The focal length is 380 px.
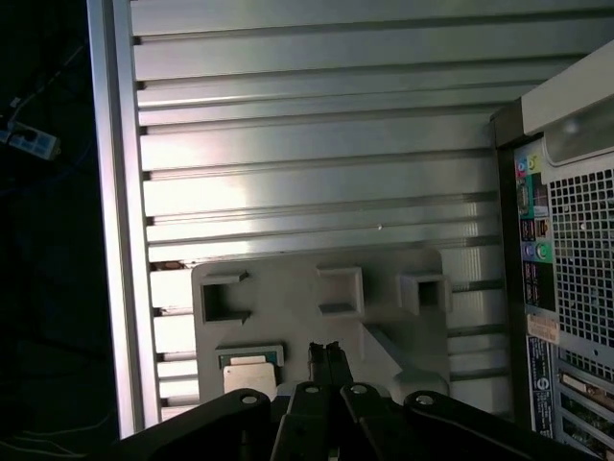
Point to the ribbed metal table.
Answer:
(317, 144)

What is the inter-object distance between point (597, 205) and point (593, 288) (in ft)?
0.182

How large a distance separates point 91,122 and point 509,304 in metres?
1.237

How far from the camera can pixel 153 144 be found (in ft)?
1.086

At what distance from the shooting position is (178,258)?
332 mm

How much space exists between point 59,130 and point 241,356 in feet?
3.816

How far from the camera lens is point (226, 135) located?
0.332 meters

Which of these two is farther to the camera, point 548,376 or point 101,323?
point 101,323

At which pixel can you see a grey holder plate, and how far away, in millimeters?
(289, 311), 327 millimeters

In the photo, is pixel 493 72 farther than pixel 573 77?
Yes

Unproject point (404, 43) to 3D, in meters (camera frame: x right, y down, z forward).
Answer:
(0.088, -0.172, 0.335)

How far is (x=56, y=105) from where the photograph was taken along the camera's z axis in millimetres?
1145

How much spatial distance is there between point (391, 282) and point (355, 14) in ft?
0.783

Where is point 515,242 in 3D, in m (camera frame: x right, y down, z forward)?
(0.179, 0.004, 0.321)

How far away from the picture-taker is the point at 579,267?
0.841 feet

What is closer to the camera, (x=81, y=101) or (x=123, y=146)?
(x=123, y=146)

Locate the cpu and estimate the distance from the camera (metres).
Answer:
(250, 373), 0.311 metres

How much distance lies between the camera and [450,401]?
0.110m

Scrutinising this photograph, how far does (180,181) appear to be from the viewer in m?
0.331

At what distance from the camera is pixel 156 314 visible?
0.335 meters
